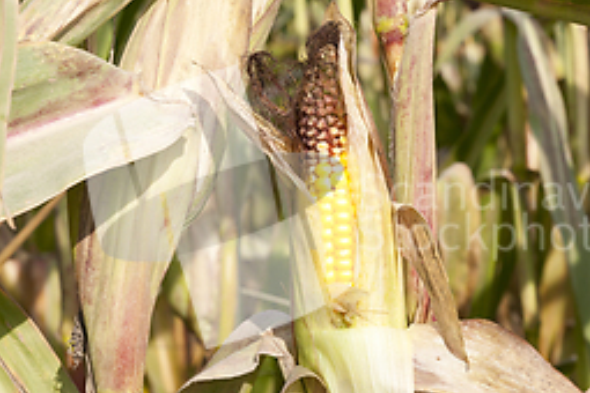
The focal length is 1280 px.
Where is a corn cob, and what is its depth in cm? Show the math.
Position in the image: (327, 160)
Edges: (320, 28), (338, 292)
Span in pixels = sqrt((338 - 320)^2 + (292 - 28)^2) = 265 px
True span: about 11.6 cm
Depth = focal length * true span / span in pixels = 1280 * 11.6 / 265 = 56.0 cm
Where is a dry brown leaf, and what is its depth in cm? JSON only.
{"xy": [500, 375], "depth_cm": 54.3}
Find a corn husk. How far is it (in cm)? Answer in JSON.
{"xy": [369, 338], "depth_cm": 53.7}
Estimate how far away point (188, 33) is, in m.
0.59
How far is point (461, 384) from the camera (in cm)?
54.2
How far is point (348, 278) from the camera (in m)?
0.56
